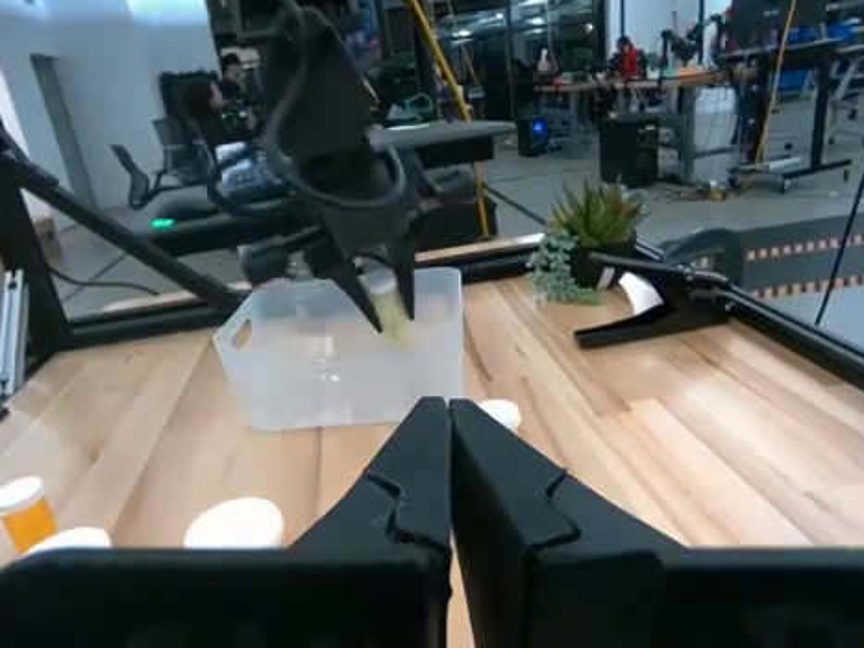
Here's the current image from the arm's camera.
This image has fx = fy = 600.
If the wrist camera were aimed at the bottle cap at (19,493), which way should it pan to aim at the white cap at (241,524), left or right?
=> right
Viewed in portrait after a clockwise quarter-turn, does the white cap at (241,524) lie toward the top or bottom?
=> top
